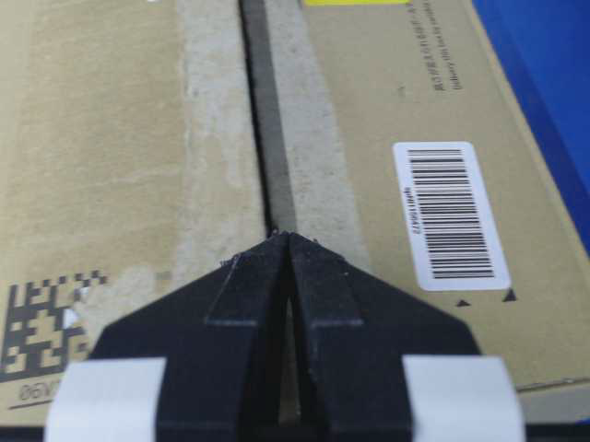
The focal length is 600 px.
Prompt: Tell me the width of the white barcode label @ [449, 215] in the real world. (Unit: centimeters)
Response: 2.5 cm

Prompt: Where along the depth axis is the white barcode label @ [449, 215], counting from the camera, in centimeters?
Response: 16.5 cm

